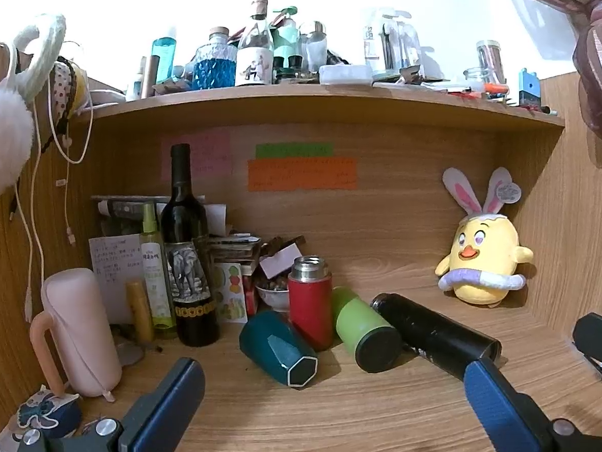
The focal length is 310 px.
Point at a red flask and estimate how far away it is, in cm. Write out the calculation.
Location: (310, 281)
Endpoints: (290, 304), (331, 303)
Apparent size = √((331 − 290)² + (304 − 303)²) = 41 px
True size ≈ 5.6 cm
Distance = focal length × true size ÷ apparent size = 310 × 5.6 ÷ 41 = 42.3 cm
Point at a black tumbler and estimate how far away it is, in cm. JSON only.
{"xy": [446, 343], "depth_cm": 35.7}
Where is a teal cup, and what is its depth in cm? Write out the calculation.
Location: (271, 343)
Endpoints: (247, 321), (312, 378)
Apparent size = √((312 − 247)² + (378 − 321)²) = 86 px
True size ≈ 10.5 cm
Distance = focal length × true size ÷ apparent size = 310 × 10.5 ÷ 86 = 37.8 cm
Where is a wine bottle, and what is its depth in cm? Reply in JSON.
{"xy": [183, 218], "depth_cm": 38.5}
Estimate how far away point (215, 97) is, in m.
0.318
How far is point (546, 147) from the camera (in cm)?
43.9
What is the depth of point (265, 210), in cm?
58.3
